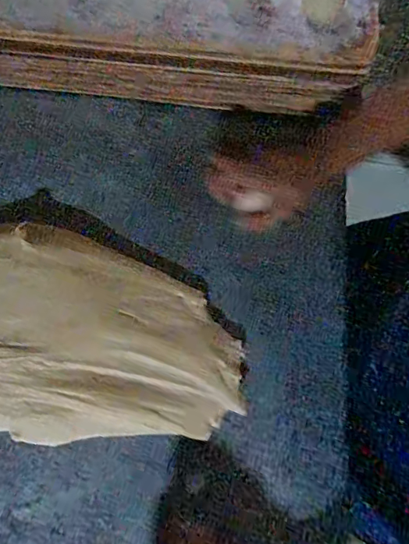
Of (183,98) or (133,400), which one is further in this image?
(183,98)

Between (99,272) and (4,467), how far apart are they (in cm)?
19.5

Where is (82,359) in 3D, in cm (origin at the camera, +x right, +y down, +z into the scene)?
(-11.4, 7.7, 42.7)

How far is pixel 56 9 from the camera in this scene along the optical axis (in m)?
0.403

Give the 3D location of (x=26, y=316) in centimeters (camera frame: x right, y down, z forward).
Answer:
(-16.7, 3.9, 42.0)

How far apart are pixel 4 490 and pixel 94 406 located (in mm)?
115

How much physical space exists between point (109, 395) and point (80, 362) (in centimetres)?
3.8

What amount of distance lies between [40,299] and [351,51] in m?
0.389

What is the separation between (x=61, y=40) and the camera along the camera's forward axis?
1.339ft

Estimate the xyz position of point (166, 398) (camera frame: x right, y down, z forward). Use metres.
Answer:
(-0.038, 0.109, 0.439)

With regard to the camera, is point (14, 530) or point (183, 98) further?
point (183, 98)

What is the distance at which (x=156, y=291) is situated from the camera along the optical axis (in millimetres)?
459

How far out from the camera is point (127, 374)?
0.435 meters

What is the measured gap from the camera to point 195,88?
48.0cm

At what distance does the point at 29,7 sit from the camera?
39.9 cm

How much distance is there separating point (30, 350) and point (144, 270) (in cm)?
13.0

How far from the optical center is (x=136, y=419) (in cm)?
43.2

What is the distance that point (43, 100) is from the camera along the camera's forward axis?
48.4 centimetres

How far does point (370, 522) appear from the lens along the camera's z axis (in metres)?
0.456

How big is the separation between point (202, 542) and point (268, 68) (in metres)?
0.436

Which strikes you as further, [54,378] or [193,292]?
[193,292]
